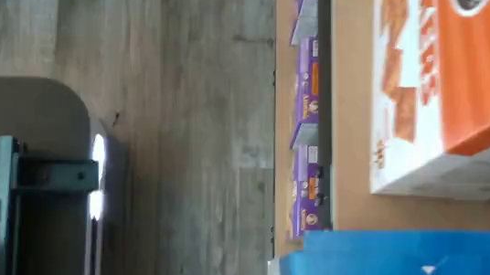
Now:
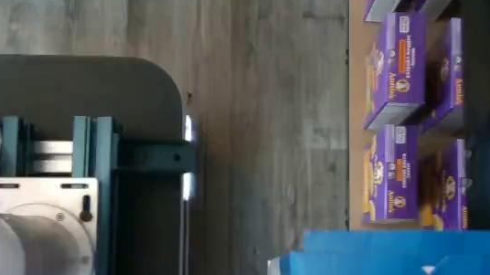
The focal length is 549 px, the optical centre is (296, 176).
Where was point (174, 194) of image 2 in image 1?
[78, 212]
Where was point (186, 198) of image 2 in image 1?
[95, 217]
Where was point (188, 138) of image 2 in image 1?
[97, 157]
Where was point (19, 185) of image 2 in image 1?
out of view
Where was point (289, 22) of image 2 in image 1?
[219, 44]
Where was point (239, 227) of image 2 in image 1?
[166, 247]
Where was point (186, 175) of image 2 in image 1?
[94, 194]
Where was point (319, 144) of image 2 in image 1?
[248, 164]
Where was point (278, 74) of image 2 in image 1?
[207, 95]
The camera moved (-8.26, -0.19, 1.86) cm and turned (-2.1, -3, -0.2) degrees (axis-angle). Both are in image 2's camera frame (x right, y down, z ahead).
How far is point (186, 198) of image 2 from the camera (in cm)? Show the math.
Same point in image 1: (95, 217)
Lens distortion: small
Without the rotation = (95, 217) rotated by (2.1, 3, 0.2) degrees = (127, 196)
Disparity in x = 127 - 186 = -59 px
Pixels from centre = 127 - 296 = -169 px
Depth = (focal length * move right - pixels from centre * move ahead) / disparity = (549 * (-8.26) - (-169) * 1.86) / (-59) = (-4534.74 - (-314.34)) / (-59) = -4220.4 / (-59) = 71.5 cm
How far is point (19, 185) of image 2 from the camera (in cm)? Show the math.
Same point in image 1: out of view, so can't triangulate
Depth: about 61.6 cm
